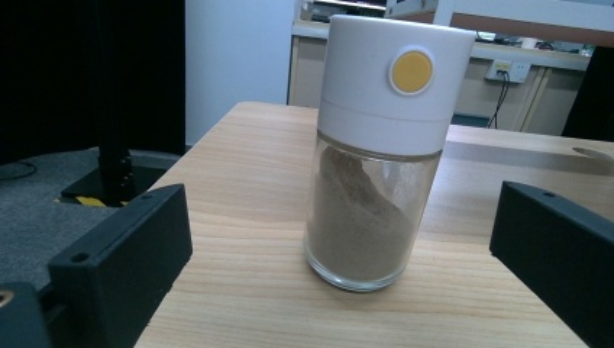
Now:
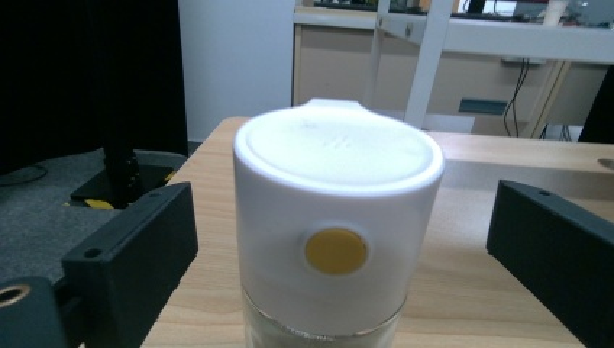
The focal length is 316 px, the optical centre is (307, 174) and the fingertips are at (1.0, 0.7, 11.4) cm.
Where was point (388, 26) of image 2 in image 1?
[399, 10]
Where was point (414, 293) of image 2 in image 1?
[426, 218]
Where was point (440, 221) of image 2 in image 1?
[444, 178]
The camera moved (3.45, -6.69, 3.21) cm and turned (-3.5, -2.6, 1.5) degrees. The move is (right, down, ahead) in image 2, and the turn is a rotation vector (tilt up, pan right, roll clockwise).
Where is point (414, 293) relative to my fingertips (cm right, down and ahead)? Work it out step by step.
In image 1: (426, 218)
Lens distortion: small
Corrected for the turn = (426, 218) rotated by (3.5, 2.6, -1.5) degrees = (443, 196)
Disparity in y = 196 - 293 = -97 px
Pixels from centre = 196 - 174 = 22 px
Depth = (focal length × move down - pixels from centre × move ahead) / disparity = (316 × (-6.69) - 22 × 3.21) / (-97) = (-2114.04 - 70.62) / (-97) = -2184.66 / (-97) = 22.5 cm
Right of the camera ≈ 7.7 cm
Down from the camera ≈ 8.6 cm
Offset = (right, down, depth) - fingertips = (7.7, 8.6, 22.5) - (1.0, 0.7, 11.4) = (6.7, 7.9, 11.1) cm
If I closed now, would that point be between the fingertips? no
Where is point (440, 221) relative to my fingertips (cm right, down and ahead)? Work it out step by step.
In image 1: (444, 178)
Lens distortion: small
Corrected for the turn = (444, 178) rotated by (3.5, 2.6, -1.5) degrees = (461, 155)
Disparity in y = 155 - 221 = -66 px
Pixels from centre = 155 - 174 = -19 px
Depth = (focal length × move down - pixels from centre × move ahead) / disparity = (316 × (-6.69) - (-19) × 3.21) / (-66) = (-2114.04 - (-60.99)) / (-66) = -2053.05 / (-66) = 31.1 cm
Right of the camera = (x - centre x) × depth / focal length = (440 - 307) × 31.1 / 316 = 13.1 cm
Down from the camera = (y - centre y) × depth / focal length = (221 - 174) × 31.1 / 316 = 4.6 cm
Offset = (right, down, depth) - fingertips = (13.1, 4.6, 31.1) - (1.0, 0.7, 11.4) = (12.1, 3.9, 19.7) cm
If I closed now, would that point be between the fingertips? no
